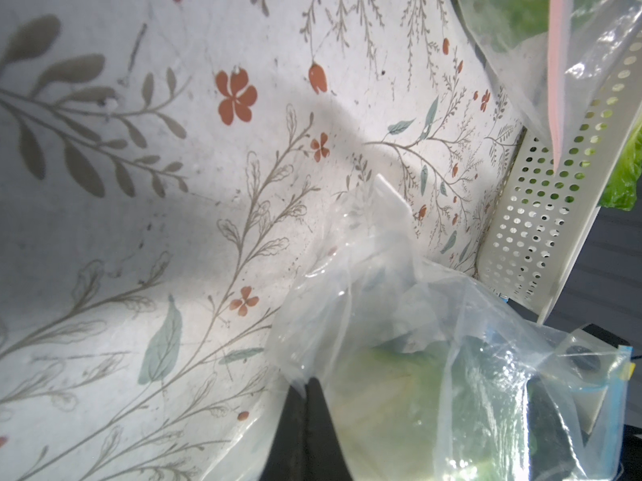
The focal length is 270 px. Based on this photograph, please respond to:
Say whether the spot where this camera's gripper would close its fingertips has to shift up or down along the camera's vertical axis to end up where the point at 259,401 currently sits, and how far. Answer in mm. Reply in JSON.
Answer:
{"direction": "down", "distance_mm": 36}

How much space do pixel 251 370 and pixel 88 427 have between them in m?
0.068

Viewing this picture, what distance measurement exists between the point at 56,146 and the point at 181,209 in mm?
35

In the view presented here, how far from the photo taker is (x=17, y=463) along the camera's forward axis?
0.078 meters

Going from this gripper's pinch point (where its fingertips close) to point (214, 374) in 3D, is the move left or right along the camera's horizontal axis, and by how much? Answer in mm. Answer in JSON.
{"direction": "left", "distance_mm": 43}

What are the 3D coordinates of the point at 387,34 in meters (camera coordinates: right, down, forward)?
(0.032, -0.094, 0.134)

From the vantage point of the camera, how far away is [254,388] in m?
0.146

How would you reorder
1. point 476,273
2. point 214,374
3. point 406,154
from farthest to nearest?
point 476,273 → point 406,154 → point 214,374

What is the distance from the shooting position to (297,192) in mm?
125

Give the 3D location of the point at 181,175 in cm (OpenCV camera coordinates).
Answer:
(-4.7, -2.0, 8.7)

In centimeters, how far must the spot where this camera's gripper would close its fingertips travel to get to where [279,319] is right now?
5.2

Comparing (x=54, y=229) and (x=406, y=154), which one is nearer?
(x=54, y=229)

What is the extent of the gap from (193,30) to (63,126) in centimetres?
4.4

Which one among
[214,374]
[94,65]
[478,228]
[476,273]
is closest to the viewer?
[94,65]

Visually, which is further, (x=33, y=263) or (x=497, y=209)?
(x=497, y=209)

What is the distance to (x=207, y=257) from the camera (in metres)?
0.103

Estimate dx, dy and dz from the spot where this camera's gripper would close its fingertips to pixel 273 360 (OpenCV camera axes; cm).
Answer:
(-2.1, 1.3, 5.5)

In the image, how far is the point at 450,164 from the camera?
23.2 cm

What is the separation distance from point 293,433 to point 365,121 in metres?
0.131

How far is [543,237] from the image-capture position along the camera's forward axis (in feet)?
1.032

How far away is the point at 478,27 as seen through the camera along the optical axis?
163 mm

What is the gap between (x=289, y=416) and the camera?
7.5cm

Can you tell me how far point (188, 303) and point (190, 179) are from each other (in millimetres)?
45

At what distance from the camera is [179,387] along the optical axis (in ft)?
0.366

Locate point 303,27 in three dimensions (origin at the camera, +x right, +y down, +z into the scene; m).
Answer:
(-0.007, -0.076, 0.102)

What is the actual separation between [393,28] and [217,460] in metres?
0.229

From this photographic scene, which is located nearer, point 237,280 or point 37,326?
point 37,326
